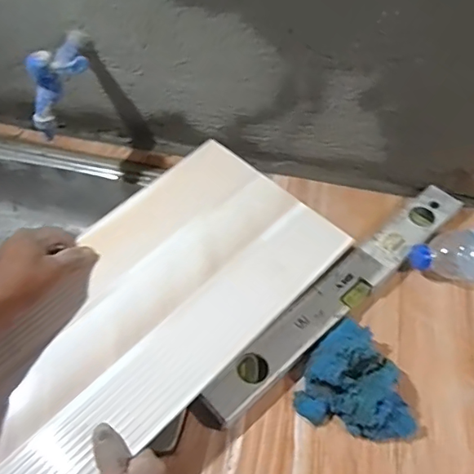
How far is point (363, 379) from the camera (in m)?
0.519
